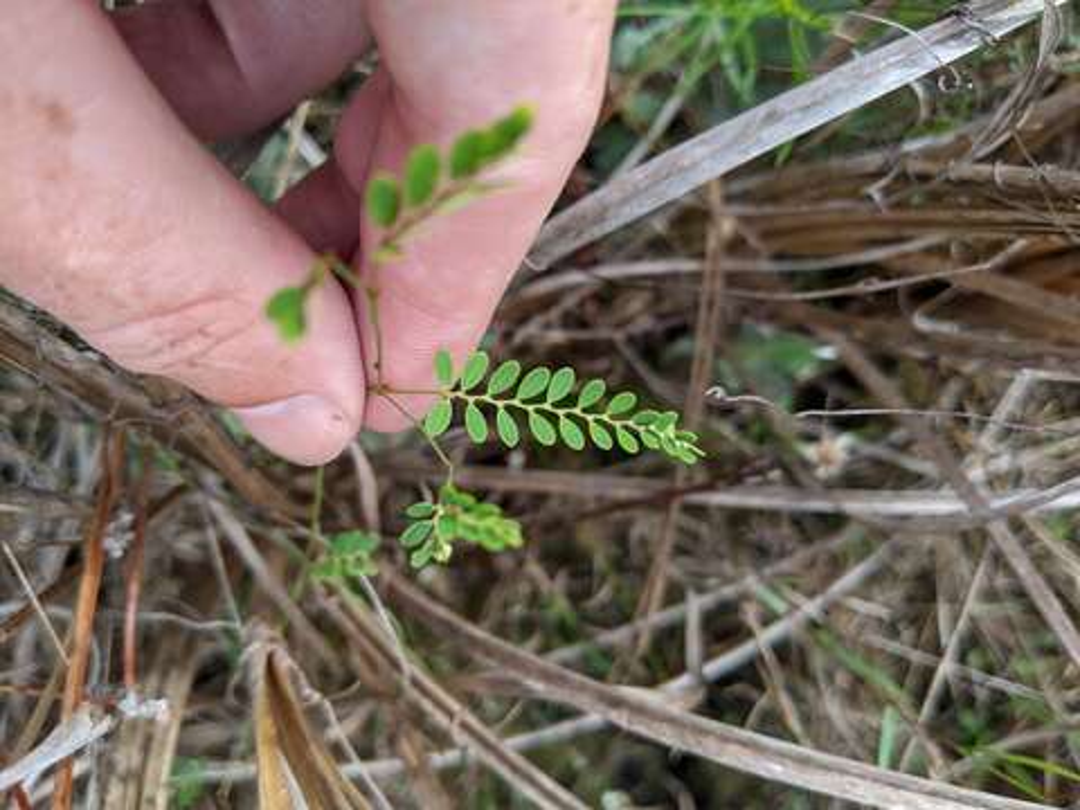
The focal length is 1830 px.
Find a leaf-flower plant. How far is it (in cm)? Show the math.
Location: (478, 374)
Endpoints: (415, 149), (518, 545)
Span in pixels = sqrt((518 - 415)^2 + (545 - 149)^2) = 409 px
Physical span: about 3.8 cm
Depth = focal length * physical span / span in pixels = 1830 * 3.8 / 409 = 17.0 cm
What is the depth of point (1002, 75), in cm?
21.0
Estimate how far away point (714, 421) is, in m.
0.242
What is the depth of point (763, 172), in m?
0.236
